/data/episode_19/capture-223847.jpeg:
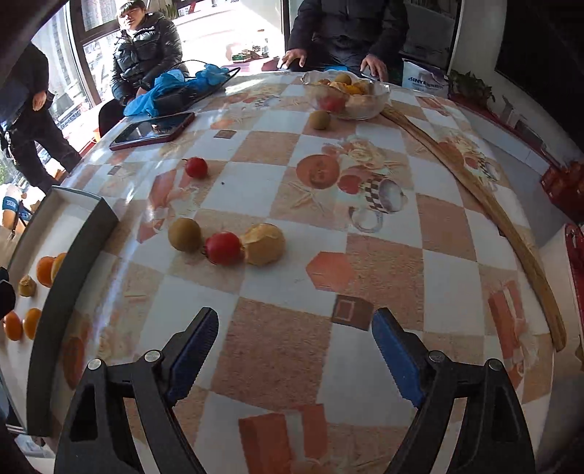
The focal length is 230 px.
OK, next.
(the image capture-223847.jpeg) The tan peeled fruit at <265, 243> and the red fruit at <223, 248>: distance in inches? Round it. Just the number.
1
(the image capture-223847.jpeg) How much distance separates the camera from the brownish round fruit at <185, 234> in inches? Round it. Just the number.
6
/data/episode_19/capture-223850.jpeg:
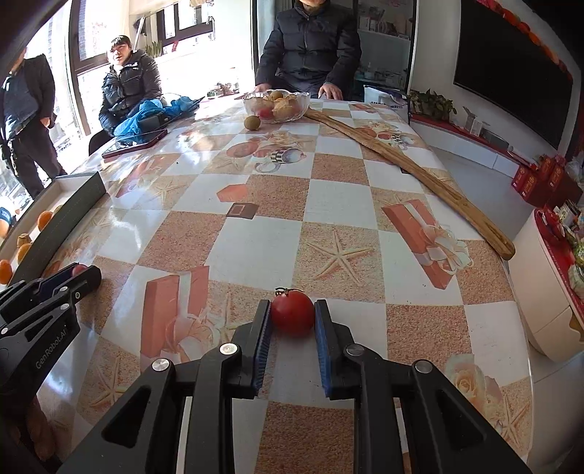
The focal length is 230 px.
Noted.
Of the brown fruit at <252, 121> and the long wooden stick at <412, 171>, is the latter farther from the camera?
No.
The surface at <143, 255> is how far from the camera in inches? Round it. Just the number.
6
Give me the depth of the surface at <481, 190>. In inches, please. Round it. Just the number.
49
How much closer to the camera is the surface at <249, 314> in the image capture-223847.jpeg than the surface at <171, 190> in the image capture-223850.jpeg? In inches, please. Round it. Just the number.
3
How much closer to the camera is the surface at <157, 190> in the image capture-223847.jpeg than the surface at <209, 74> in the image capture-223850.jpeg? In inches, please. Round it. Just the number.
33
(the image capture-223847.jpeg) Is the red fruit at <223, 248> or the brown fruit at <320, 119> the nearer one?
red fruit
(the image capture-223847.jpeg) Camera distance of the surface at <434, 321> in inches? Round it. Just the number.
5
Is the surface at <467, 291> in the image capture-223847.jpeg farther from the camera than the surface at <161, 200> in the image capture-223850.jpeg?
No.
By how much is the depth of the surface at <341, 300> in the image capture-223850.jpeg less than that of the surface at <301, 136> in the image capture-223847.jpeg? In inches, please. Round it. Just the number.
4
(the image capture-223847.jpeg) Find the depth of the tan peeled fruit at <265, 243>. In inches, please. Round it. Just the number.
6
